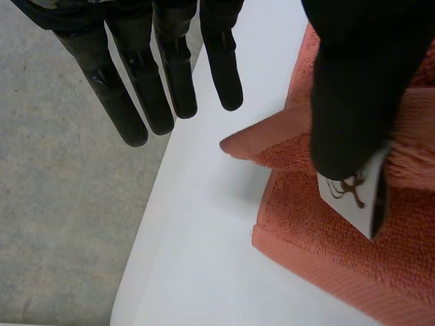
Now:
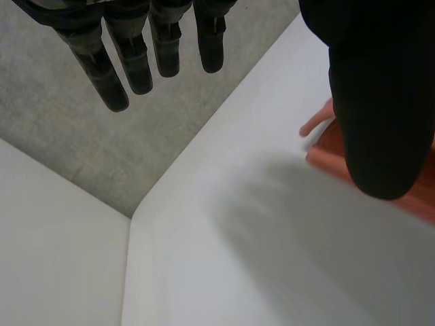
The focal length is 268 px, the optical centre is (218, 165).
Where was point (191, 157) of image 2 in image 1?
[147, 237]
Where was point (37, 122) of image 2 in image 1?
out of view
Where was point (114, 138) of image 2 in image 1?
[56, 249]
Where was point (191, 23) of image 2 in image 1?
[95, 101]
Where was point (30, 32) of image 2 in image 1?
out of view
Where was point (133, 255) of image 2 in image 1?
out of view
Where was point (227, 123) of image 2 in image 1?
[169, 190]
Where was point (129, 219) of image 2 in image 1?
out of view
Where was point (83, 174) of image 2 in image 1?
[35, 305]
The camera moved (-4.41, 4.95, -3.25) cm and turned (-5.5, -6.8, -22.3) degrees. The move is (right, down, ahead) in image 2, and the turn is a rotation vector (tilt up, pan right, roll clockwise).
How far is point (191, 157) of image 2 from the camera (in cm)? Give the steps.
Same point in image 1: (147, 237)
Lens distortion: small
With the camera's turn undone = (147, 237) rotated by (5.5, 6.8, 22.3) degrees = (164, 184)
Parallax in x = 164 - 191 = -27 px
Pixels from centre = 164 - 218 = -54 px
Depth = (focal length * move right - pixels from centre * move ahead) / parallax = (268 * (-4.41) - (-54) * (-3.25)) / (-27) = (-1181.88 - 175.5) / (-27) = -1357.38 / (-27) = 50.3 cm
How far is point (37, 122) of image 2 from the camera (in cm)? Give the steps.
Same point in image 1: out of view, so can't triangulate
Depth by eye ≈ 48.7 cm
